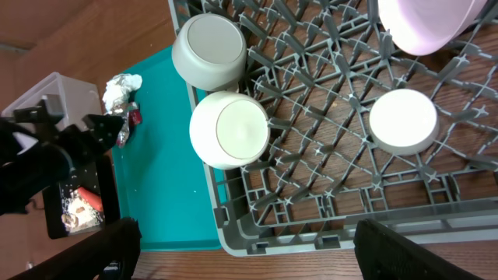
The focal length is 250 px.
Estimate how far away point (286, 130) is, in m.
0.404
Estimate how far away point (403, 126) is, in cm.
24.3
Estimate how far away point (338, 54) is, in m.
0.292
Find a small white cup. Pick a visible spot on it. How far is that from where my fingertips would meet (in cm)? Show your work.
Where the fingertips would meet: pixel (246, 231), depth ≈ 9.5 cm
Small white cup: pixel (229, 127), depth ≈ 33.5 cm
Forward = object depth − fingertip depth = 33.5 − 9.5 = 24.0 cm
Right of the fingertips ≈ -2.3 cm
Down from the fingertips ≈ -5.0 cm
Straight-line distance = √(forward² + right² + down²) = √(24.0² + (-2.3)² + (-5.0)²) = 24.6 cm
